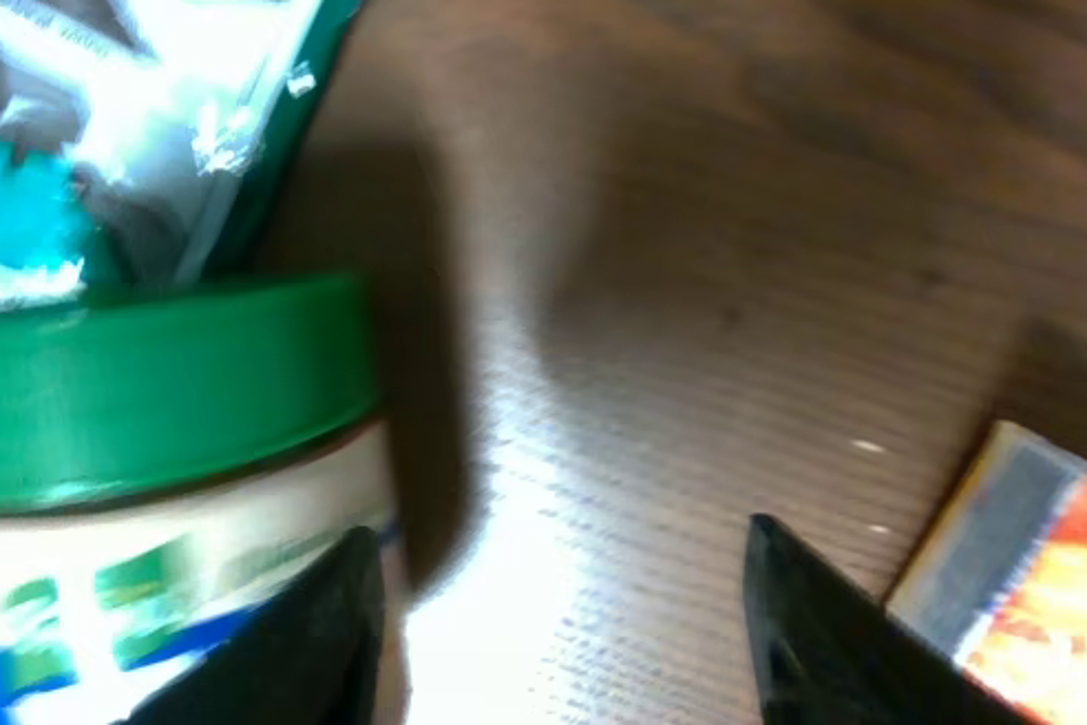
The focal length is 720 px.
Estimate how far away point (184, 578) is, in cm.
10.3
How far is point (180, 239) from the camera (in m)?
0.138
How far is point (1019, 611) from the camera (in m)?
0.124
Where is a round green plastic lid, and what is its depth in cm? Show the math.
Pixel: (91, 403)
Edge pixels: (123, 299), (148, 491)
Apparent size = √((148 − 123)² + (491 − 299)²) = 194 px
True size ≈ 2.8 cm
Distance from the camera = focal length × true size / apparent size = 720 × 2.8 / 194 = 10.4 cm
